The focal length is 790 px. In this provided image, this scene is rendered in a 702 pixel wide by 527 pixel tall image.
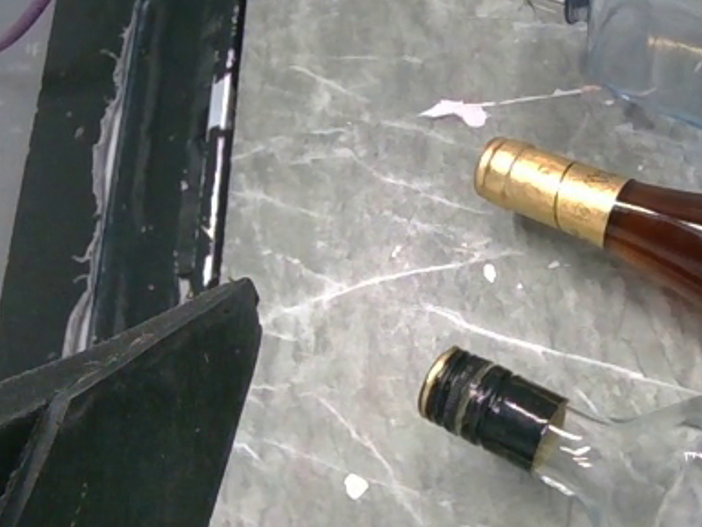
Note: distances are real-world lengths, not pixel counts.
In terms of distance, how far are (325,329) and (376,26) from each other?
16.0 centimetres

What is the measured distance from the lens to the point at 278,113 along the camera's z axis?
42.1 centimetres

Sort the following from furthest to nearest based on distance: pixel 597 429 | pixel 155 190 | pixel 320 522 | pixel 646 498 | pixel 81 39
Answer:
pixel 81 39
pixel 155 190
pixel 320 522
pixel 597 429
pixel 646 498

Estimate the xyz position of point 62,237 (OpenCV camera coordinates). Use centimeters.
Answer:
(-14.4, -1.4, 44.3)

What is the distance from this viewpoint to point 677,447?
0.227 meters

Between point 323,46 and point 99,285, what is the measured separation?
6.47 inches

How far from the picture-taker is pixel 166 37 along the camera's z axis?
462mm

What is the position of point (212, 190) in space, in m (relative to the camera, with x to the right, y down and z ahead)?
(-0.068, -0.037, 0.421)

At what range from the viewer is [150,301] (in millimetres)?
413

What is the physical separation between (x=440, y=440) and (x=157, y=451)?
0.232m

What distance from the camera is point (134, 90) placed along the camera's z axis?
1.502 feet

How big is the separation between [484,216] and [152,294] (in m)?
0.168

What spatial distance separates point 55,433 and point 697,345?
0.270m

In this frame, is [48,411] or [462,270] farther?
[462,270]

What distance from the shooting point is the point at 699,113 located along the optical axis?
0.292 m

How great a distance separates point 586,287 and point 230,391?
0.724ft

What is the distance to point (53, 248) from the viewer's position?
443mm

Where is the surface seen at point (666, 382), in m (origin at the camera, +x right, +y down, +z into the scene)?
(0.127, 0.049, 0.306)

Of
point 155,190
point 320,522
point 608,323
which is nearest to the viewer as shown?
point 608,323

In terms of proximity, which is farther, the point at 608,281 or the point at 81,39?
the point at 81,39

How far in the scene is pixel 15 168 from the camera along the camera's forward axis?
47.1cm

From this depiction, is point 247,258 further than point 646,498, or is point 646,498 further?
point 247,258

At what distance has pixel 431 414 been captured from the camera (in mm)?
286
